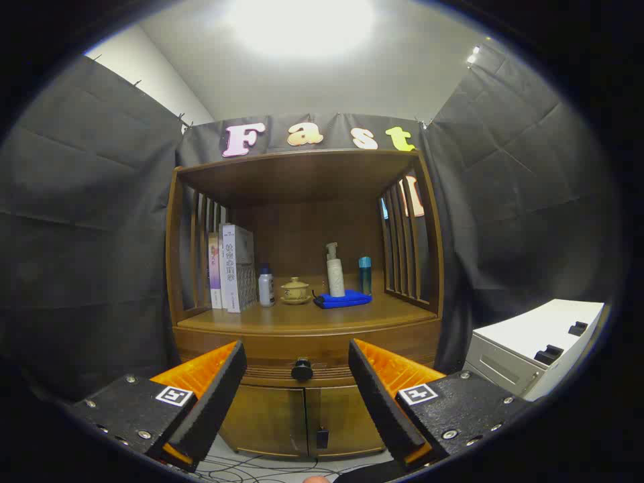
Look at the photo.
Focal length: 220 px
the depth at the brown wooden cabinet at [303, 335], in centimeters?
About 35.1 centimeters from the camera.

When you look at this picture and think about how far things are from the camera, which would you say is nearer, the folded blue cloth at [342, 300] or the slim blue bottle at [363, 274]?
the folded blue cloth

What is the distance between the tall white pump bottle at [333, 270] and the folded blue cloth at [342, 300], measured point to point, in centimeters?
Around 12.2 centimeters.

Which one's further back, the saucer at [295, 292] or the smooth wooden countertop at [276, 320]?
Looks like the saucer.

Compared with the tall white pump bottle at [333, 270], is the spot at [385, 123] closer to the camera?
no

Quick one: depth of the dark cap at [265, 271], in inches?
Estimated at 23.0 inches.

